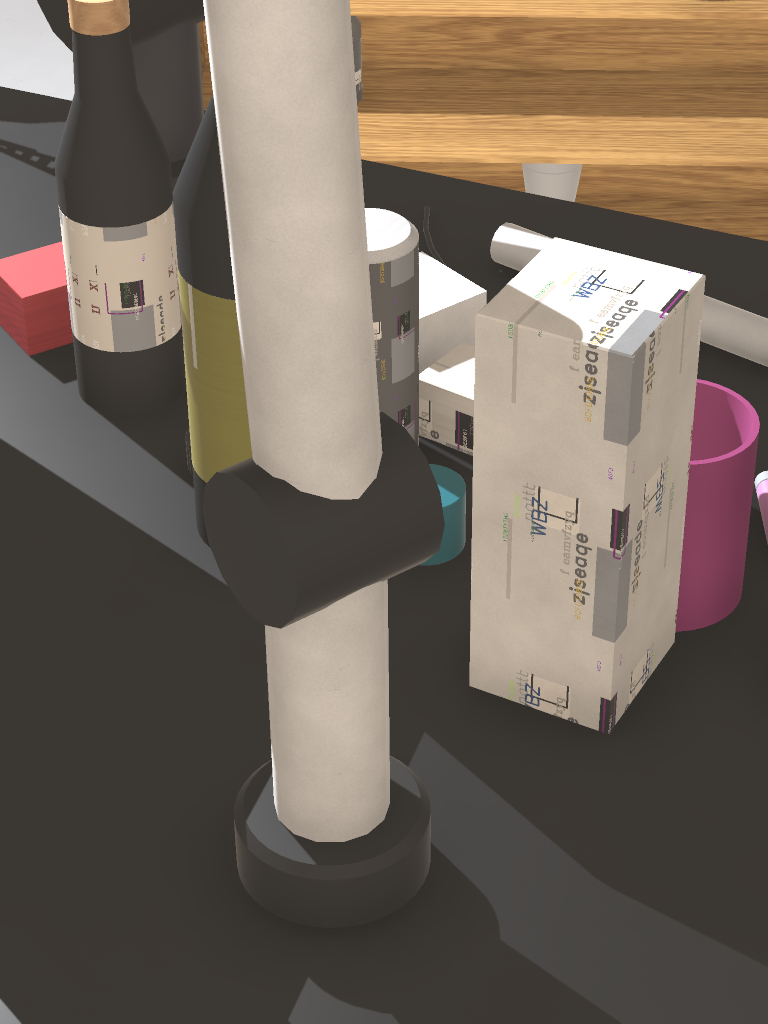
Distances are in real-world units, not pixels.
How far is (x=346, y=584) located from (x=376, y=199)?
2.113ft

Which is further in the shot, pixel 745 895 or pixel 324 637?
pixel 745 895

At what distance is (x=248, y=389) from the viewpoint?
78.8 cm

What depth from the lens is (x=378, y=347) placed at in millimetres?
1112

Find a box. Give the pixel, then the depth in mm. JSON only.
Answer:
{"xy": [581, 478], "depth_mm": 925}

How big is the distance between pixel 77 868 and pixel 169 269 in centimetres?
37.2

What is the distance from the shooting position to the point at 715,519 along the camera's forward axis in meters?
1.021

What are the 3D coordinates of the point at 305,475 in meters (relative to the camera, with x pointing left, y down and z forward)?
(0.028, -0.013, 0.791)

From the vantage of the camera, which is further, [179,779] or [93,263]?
[93,263]

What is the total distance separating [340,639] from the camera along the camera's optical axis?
2.731 feet

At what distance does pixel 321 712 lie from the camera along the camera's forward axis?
853mm

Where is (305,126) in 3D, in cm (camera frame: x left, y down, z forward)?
(2.5, -12.5, 72.3)

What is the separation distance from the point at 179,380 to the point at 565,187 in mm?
1759

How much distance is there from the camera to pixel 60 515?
3.730 ft

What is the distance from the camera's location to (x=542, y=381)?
2.982ft

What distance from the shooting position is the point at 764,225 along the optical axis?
294.8cm

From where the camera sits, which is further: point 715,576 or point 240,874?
point 715,576

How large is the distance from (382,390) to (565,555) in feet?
0.681
